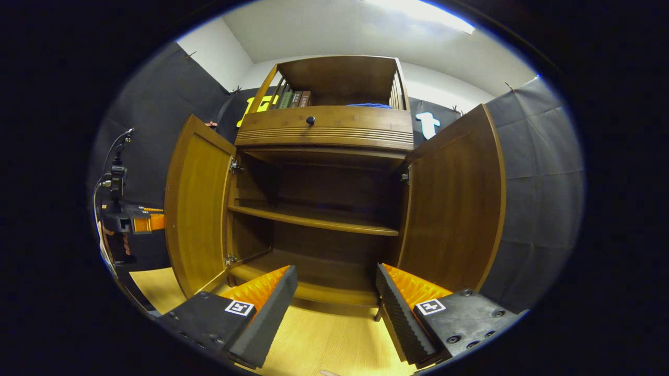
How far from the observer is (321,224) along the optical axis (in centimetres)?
50.4

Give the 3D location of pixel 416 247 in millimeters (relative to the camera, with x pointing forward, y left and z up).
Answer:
(327, -181, -141)

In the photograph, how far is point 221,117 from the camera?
124.7cm

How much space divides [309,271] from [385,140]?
704 millimetres

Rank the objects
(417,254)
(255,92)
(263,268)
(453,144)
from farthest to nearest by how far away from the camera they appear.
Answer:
(255,92), (263,268), (417,254), (453,144)

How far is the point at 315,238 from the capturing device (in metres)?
0.918

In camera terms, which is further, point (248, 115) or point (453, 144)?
point (248, 115)

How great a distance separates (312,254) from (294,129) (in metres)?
0.757

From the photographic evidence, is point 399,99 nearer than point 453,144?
No

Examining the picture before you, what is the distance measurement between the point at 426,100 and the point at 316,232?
5.882 ft

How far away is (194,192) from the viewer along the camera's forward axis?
36.8cm

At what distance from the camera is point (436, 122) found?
48.11 inches

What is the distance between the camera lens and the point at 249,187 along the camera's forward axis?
0.666 meters

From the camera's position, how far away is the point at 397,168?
1.892ft

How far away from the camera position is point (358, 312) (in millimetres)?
474

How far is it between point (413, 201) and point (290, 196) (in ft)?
2.319

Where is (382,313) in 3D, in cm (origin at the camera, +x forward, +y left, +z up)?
(38.2, -14.8, -43.2)

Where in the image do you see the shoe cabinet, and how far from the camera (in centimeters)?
(324, 130), 48.2 centimeters
